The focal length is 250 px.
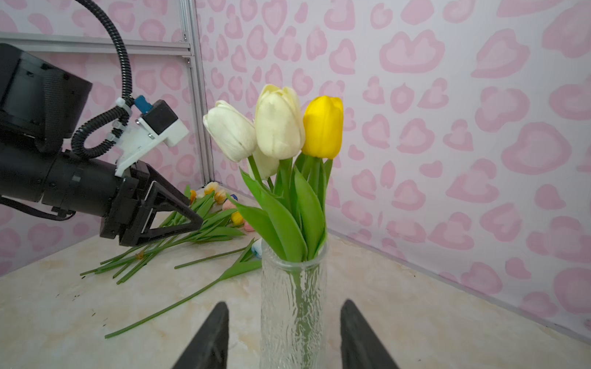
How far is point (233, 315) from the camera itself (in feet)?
1.312

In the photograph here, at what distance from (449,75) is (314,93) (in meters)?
0.253

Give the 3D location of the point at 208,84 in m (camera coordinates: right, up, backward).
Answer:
(-0.271, 0.293, -0.741)

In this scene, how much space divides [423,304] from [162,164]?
29.25 inches

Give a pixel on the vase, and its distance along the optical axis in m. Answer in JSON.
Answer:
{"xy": [293, 326], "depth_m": 0.246}

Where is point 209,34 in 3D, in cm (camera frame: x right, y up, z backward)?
(-24.8, 40.2, -67.6)

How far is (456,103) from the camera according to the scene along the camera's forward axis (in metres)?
0.412

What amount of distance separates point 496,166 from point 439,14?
24.4cm

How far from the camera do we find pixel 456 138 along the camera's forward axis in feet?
1.401

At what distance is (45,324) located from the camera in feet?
1.217

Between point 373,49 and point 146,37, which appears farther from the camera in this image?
point 146,37

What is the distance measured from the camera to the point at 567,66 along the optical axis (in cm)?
33.4

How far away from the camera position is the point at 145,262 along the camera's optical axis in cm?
48.8

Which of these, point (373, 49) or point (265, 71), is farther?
point (265, 71)

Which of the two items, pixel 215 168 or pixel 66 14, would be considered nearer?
pixel 66 14

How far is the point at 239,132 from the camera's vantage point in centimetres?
17.7

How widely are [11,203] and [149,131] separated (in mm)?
136

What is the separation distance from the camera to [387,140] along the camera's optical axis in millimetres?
492
